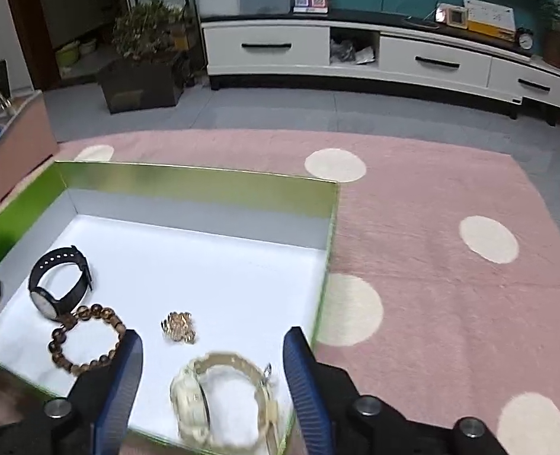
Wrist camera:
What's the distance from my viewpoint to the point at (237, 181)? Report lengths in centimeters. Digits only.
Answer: 28.7
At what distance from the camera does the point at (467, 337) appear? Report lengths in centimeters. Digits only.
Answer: 25.1
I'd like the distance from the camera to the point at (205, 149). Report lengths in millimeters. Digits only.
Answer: 450
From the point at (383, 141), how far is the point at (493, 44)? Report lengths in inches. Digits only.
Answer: 62.6
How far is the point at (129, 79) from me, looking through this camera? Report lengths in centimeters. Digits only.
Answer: 154.7
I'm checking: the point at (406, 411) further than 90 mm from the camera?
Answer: yes
